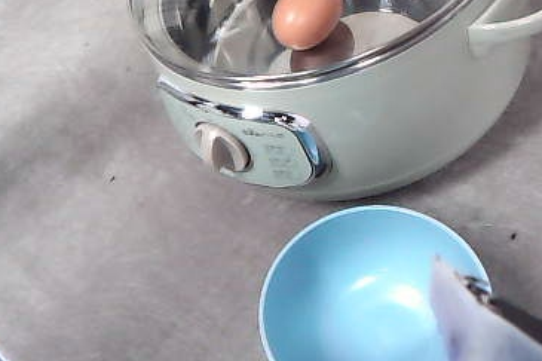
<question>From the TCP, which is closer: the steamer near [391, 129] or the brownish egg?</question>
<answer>the steamer</answer>
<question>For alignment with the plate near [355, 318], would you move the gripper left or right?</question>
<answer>right</answer>
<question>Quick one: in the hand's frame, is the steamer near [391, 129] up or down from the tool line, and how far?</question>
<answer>down 1.9 in</answer>
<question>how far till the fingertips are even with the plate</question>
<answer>8.5 in</answer>
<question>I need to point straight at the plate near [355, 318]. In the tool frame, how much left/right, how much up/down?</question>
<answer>right 3.4 in, down 6.2 in</answer>
